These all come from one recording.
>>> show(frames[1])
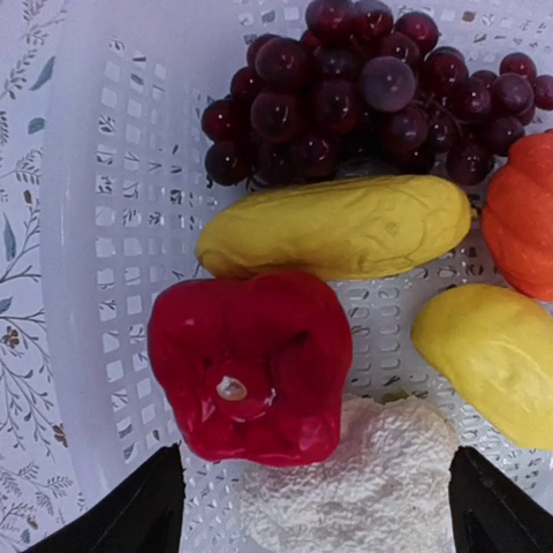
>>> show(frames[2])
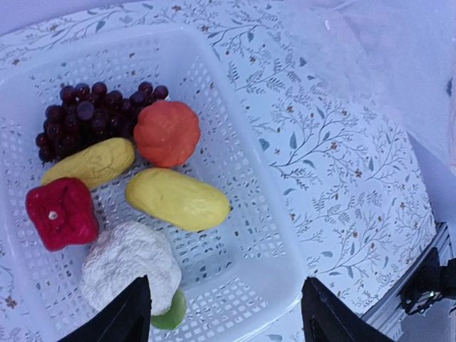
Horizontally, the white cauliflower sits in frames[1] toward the right.
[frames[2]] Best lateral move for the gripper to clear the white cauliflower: right.
